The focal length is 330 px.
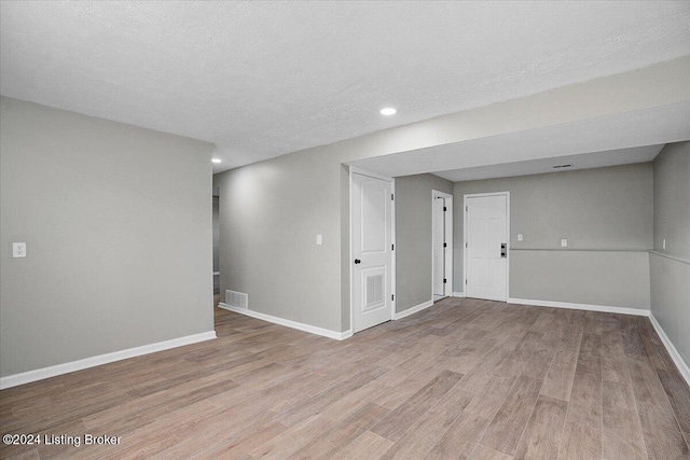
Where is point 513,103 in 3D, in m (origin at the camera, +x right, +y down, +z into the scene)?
(1.45, -1.09, 2.85)

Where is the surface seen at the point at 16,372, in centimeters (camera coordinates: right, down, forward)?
(-286, 124, 288)

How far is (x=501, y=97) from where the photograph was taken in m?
2.82

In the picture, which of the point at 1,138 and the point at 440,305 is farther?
the point at 440,305

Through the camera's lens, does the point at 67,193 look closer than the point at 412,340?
Yes

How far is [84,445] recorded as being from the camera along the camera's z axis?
6.81 feet

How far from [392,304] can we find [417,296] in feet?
2.53

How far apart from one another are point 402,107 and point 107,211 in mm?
3155

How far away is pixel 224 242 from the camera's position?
19.4 feet

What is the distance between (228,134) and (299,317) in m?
2.58

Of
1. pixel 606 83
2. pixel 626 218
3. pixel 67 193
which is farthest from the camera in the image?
pixel 626 218

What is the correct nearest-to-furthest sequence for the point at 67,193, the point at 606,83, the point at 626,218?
the point at 606,83
the point at 67,193
the point at 626,218

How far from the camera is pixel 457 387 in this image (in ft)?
9.31

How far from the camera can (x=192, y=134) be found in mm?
3896

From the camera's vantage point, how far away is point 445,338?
13.6ft

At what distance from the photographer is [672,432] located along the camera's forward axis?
218 centimetres

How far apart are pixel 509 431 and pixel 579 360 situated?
1.79 metres

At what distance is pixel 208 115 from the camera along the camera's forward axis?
3.30m

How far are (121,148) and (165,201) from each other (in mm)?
701

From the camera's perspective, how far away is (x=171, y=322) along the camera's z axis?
3.87m

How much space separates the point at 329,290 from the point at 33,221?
10.00ft

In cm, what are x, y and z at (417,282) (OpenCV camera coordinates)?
(124, 90, 564)

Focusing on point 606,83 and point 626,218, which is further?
point 626,218
